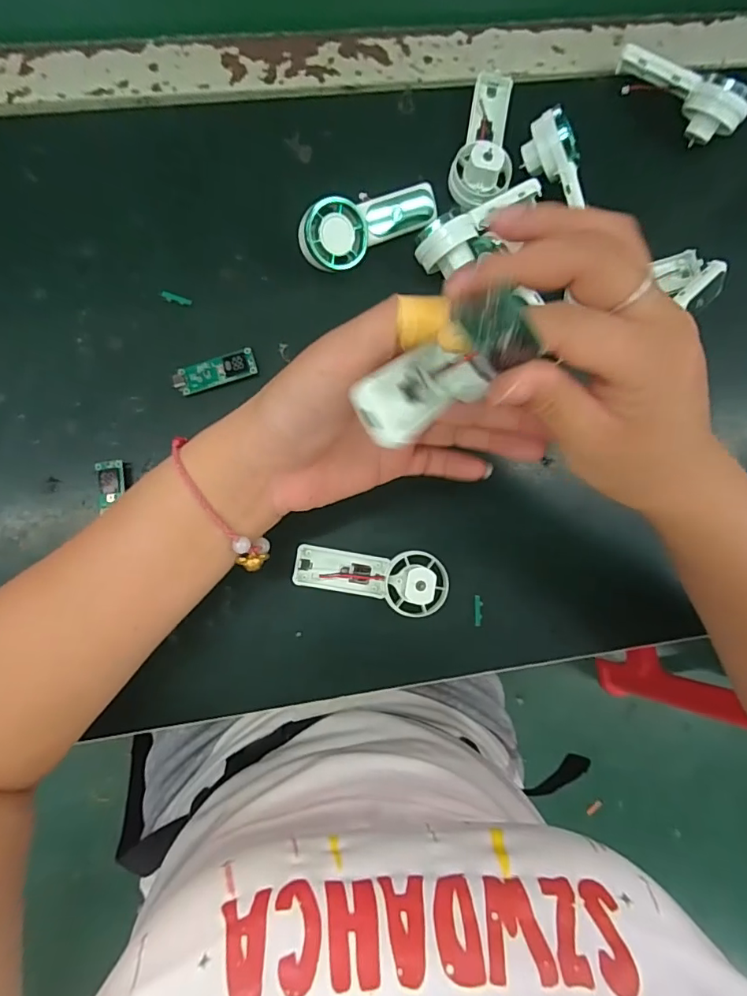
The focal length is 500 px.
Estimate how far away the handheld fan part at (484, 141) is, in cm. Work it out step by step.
Endpoints: (501, 75), (468, 210)
True span ≈ 9.2 cm
Span in the image = √((501 − 468)² + (210 − 75)²) = 139 px
Distance = focal length × true span / span in the image = 500 × 9.2 / 139 = 33.1 cm
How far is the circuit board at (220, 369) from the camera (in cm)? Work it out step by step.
Endpoints: (172, 386), (256, 360)
True span ≈ 5.6 cm
Span in the image = √((256 − 172)² + (386 − 360)²) = 88 px
Distance = focal length × true span / span in the image = 500 × 5.6 / 88 = 31.8 cm
